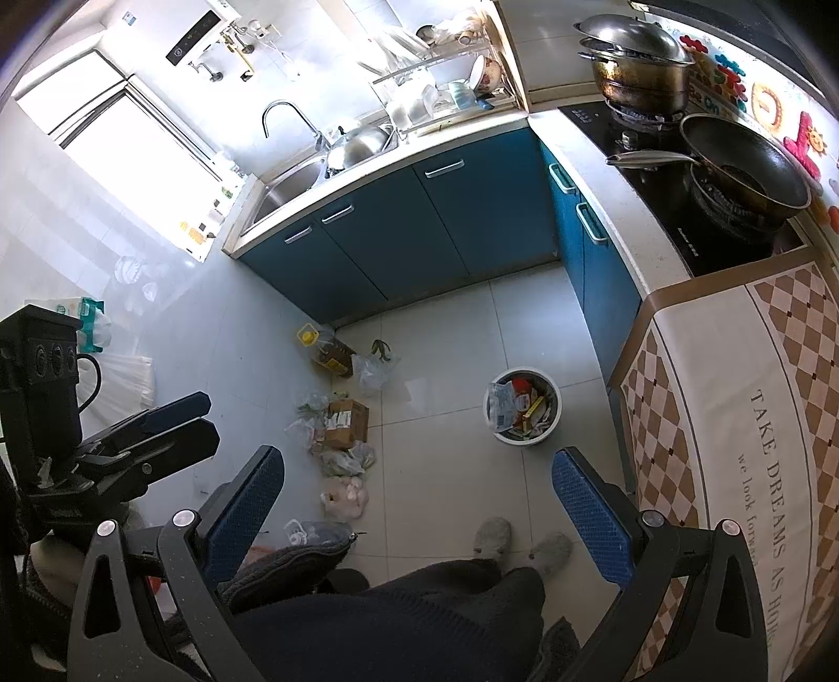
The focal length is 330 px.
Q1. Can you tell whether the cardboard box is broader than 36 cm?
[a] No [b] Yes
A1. a

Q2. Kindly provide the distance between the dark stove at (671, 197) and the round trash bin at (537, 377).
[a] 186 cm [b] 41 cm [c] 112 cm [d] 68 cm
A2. d

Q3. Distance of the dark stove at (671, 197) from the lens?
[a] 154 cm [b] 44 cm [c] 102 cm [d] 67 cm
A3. b

